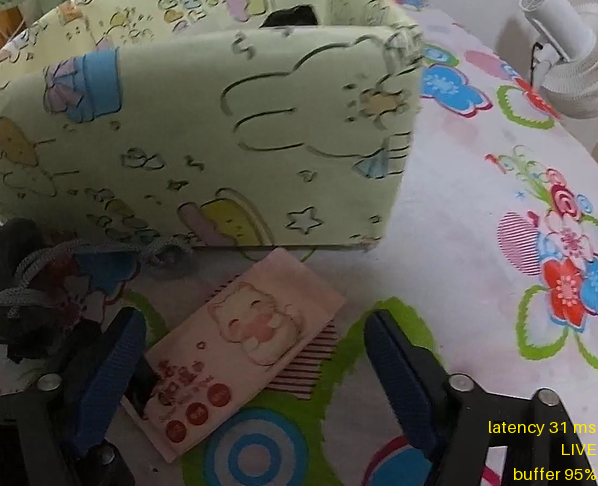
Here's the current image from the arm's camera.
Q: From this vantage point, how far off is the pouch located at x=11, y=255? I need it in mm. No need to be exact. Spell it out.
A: One hundred millimetres.
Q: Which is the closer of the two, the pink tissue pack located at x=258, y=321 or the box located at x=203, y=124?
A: The box.
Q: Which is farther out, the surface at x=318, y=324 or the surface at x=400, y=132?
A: The surface at x=318, y=324.
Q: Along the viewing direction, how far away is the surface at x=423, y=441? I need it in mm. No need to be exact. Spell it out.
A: Seventy-one millimetres.
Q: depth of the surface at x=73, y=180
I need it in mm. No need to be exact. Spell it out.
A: One hundred three millimetres.
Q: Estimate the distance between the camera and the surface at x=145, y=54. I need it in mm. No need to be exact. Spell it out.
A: Sixty-nine millimetres.
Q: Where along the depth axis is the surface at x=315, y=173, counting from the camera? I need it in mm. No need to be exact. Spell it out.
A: One hundred ten millimetres.
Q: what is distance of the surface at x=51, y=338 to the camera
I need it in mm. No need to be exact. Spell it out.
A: One hundred fourteen millimetres.
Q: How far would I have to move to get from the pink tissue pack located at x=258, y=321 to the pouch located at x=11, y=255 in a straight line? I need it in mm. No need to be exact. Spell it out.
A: One hundred five millimetres.
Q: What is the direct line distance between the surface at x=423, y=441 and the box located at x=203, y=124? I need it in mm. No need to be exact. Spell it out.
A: One hundred four millimetres.
